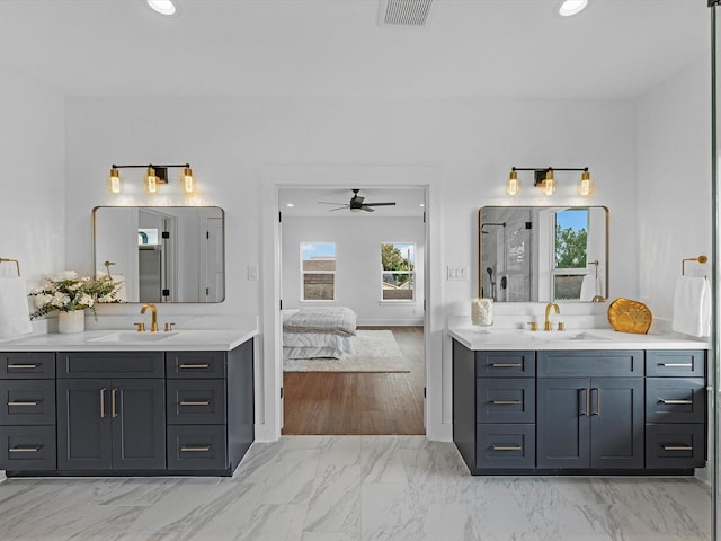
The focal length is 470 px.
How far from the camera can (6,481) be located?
9.48 ft

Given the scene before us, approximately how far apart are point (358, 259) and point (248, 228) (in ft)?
20.8

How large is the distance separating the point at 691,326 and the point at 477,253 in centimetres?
139

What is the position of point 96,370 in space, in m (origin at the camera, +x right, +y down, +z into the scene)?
(-1.58, 0.60, 2.84)

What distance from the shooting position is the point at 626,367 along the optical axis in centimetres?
289

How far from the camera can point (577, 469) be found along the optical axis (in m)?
2.92

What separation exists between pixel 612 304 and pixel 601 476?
118 cm

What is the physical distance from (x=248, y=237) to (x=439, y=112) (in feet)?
5.59

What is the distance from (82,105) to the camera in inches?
138

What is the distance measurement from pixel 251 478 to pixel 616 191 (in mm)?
3263

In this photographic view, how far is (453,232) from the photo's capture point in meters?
3.54

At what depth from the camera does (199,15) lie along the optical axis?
2.39 meters

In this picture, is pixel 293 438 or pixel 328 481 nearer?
pixel 328 481

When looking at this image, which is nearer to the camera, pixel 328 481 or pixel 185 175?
pixel 328 481

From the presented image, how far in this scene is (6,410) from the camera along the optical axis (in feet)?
9.26

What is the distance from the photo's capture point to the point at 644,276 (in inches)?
136

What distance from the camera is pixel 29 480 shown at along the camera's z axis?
2.90 meters

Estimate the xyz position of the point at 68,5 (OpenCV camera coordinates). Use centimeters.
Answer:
(-141, -128, 229)

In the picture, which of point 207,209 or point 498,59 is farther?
point 207,209

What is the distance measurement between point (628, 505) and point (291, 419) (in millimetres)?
2507

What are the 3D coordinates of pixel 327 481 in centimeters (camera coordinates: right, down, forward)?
(-20, 129, 289)
